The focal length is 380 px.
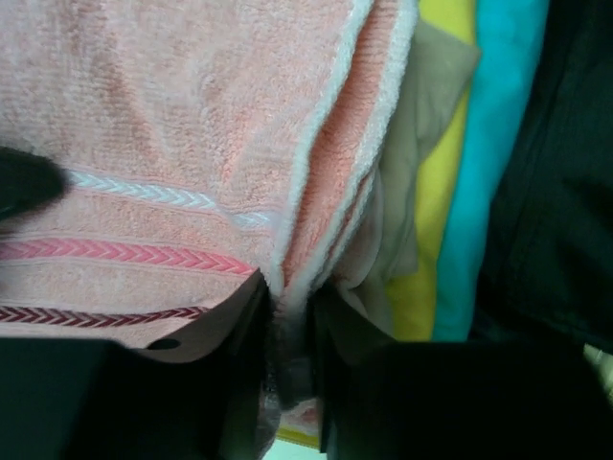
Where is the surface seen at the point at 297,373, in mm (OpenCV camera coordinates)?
(-3, 44, 120)

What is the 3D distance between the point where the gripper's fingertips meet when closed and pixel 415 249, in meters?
0.061

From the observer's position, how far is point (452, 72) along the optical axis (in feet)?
0.527

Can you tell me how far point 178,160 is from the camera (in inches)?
5.62

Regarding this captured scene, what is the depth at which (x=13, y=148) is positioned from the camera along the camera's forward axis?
0.445 ft

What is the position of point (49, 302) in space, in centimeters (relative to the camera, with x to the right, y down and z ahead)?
(-10.7, 2.8, 15.4)

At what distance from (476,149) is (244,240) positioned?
0.430ft

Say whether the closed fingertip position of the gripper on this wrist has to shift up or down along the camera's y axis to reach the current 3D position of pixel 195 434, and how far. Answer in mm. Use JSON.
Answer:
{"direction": "down", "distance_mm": 20}

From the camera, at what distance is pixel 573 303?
17.3cm

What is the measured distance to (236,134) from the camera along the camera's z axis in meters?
0.136

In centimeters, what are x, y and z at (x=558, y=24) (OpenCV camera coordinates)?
(13.2, -11.1, 19.5)

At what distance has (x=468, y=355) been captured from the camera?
0.110 feet

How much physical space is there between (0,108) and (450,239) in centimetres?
20.0

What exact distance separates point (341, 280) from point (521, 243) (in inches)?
4.87

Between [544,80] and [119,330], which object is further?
[544,80]

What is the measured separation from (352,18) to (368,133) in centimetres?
3.6

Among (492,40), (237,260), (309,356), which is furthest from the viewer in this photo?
(492,40)

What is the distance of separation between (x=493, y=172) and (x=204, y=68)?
0.152 m

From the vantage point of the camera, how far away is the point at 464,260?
19.8 cm

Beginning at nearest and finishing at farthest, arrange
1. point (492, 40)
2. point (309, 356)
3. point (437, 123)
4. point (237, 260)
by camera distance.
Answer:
point (309, 356) → point (237, 260) → point (437, 123) → point (492, 40)

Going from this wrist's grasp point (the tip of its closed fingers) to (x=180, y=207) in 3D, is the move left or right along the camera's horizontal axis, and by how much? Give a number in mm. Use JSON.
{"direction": "left", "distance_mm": 43}

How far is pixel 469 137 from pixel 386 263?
84mm

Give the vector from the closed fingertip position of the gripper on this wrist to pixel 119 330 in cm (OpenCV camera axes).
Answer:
(-6.9, 2.2, 0.0)

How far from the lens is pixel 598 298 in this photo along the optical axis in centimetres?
16.3

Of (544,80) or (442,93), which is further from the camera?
(544,80)

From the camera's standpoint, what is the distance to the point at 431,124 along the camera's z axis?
0.165m
